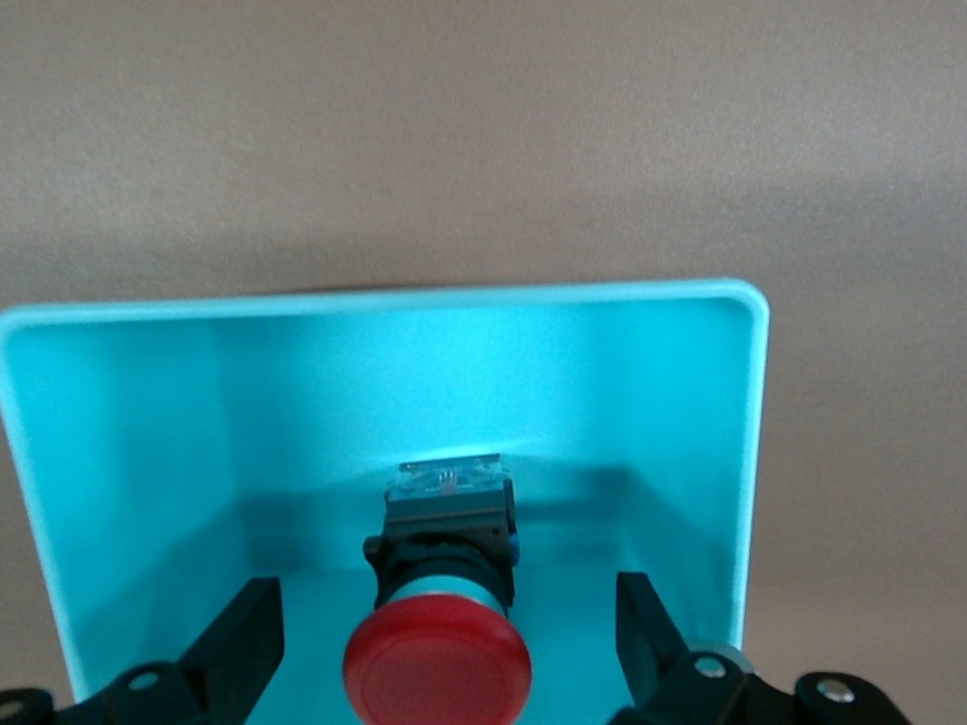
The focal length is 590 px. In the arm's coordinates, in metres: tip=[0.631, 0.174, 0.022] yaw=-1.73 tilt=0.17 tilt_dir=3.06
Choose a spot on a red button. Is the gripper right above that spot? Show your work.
Red button: at (434, 657)
Where the gripper would land: (456, 528)
Offset right in the picture ~ -0.001 m
Offset up in the picture ~ 0.017 m (measured parallel to the ground, though from here the point appears below the landing spot)
Picture right, in the arm's axes = (cos(yaw), sin(yaw)) = (cos(-1.73), sin(-1.73)) = (-0.159, -0.987)
Picture up, in the arm's axes = (-sin(yaw), cos(yaw)) = (0.987, -0.159)
Move = offset right * picture right + offset up * picture up = -0.001 * (-0.159, -0.987) + 0.017 * (0.987, -0.159) = (0.017, -0.002) m
Goal = tip + move = (0.631, 0.174) + (0.017, -0.002) = (0.648, 0.172) m
Distance to move = sqrt(0.017**2 + (-0.002)**2) = 0.017 m
Lined up (within 0.02 m)? 0.017 < 0.02, so yes
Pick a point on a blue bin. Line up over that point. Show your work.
Blue bin: at (209, 444)
Where the gripper would land: (456, 528)
Offset right in the picture ~ -0.075 m
Offset up in the picture ~ 0.036 m
Picture right, in the arm's axes = (cos(yaw), sin(yaw)) = (cos(-1.73), sin(-1.73)) = (-0.159, -0.987)
Picture up, in the arm's axes = (-sin(yaw), cos(yaw)) = (0.987, -0.159)
Move = offset right * picture right + offset up * picture up = -0.075 * (-0.159, -0.987) + 0.036 * (0.987, -0.159) = (0.047, 0.068) m
Goal = tip + move = (0.631, 0.174) + (0.047, 0.068) = (0.678, 0.242) m
Distance to move = sqrt(0.047**2 + 0.068**2) = 0.083 m
Lined up before the move (within 0.02 m)? 0.083 >= 0.02, so no
